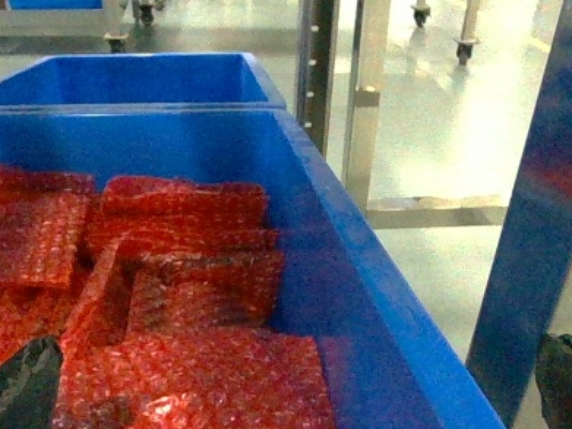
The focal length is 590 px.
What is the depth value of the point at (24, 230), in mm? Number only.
425
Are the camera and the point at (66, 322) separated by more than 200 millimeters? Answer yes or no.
Yes
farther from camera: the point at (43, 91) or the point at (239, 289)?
point at (43, 91)
